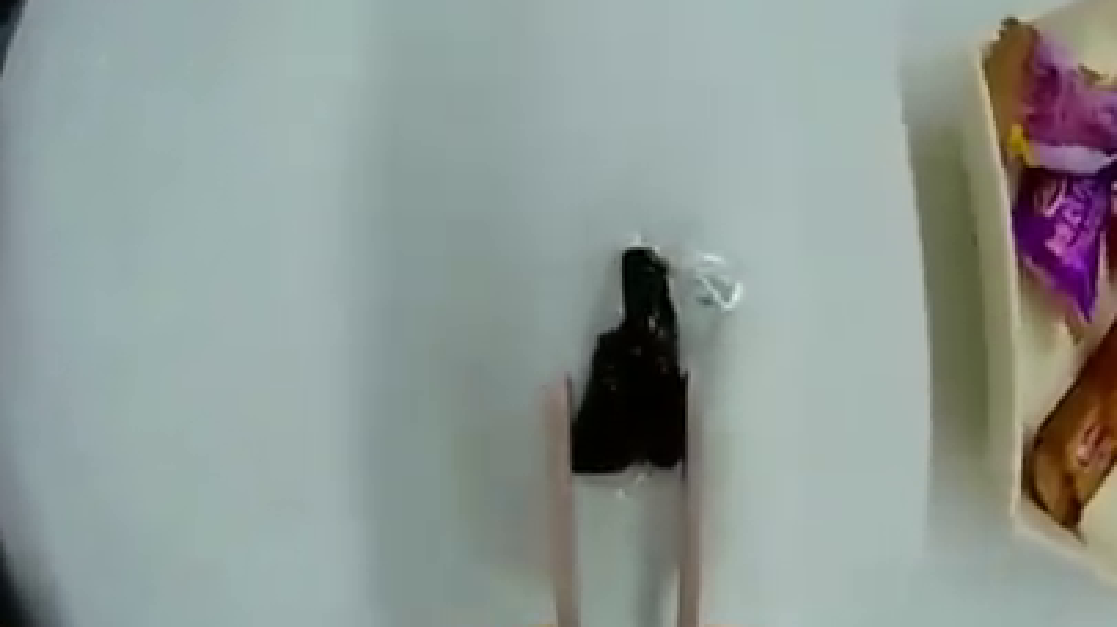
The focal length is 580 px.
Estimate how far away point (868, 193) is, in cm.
13.8
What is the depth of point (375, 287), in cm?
13.4
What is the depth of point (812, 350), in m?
0.138
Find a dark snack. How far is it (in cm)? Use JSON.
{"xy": [631, 419], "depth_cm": 13.0}
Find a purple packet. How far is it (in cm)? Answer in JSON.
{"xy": [1066, 207], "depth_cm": 11.7}
